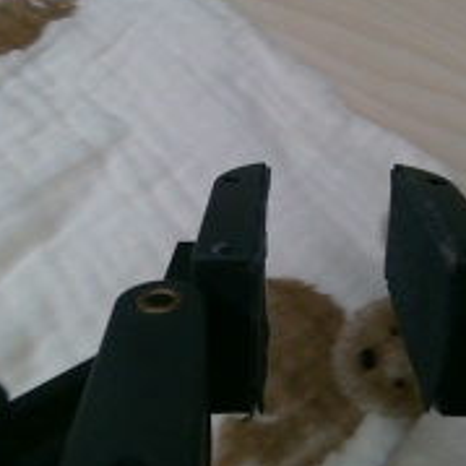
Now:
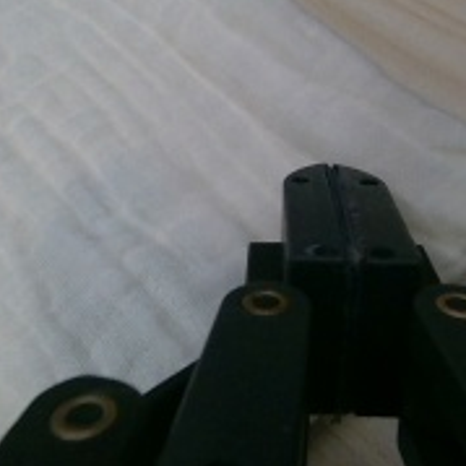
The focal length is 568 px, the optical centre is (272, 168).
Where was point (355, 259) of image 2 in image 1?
on the gripper
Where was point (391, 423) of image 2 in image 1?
on the gripper
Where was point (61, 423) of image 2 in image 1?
on the gripper
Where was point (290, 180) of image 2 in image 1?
on the gripper
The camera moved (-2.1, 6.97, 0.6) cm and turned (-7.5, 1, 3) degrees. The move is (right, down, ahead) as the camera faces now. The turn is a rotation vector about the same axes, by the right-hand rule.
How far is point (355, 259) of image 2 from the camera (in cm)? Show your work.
Same point in image 1: it moves with the camera, so can't triangulate
Depth ≈ 7.5 cm
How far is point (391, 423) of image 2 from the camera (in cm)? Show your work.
Same point in image 1: it moves with the camera, so can't triangulate
Depth ≈ 8.2 cm
